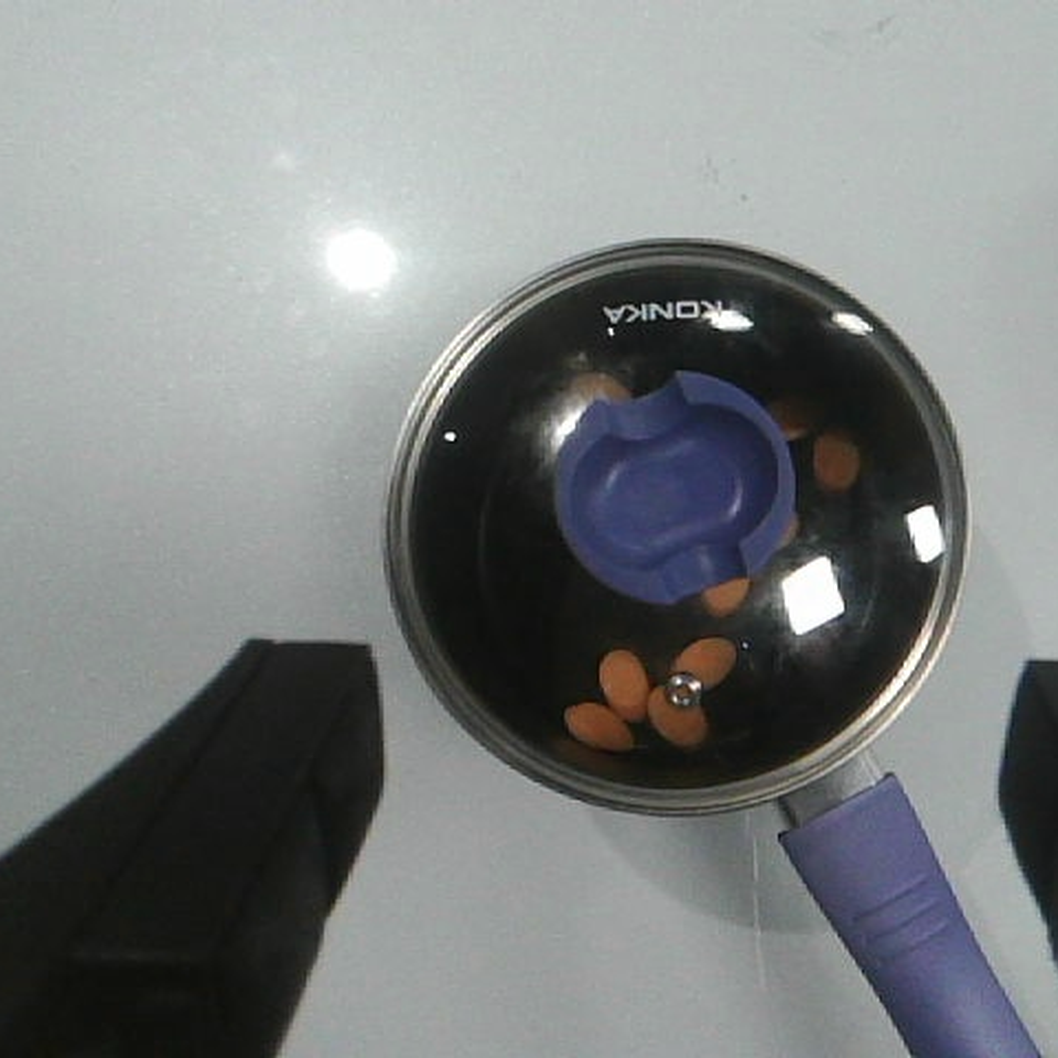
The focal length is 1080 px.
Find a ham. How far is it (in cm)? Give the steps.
Position in the image: (640, 691)
Endpoints: (624, 651), (624, 719)
Apparent size = 719 - 651 = 68 px
Physical size ≈ 1.9 cm
Distance = focal length · physical size / apparent size = 1080 · 1.9 / 68 = 30.2 cm
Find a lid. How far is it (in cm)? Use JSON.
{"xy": [677, 525], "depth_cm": 27.4}
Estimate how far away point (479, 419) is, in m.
0.33
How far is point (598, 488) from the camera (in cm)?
27.3
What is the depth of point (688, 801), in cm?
30.5
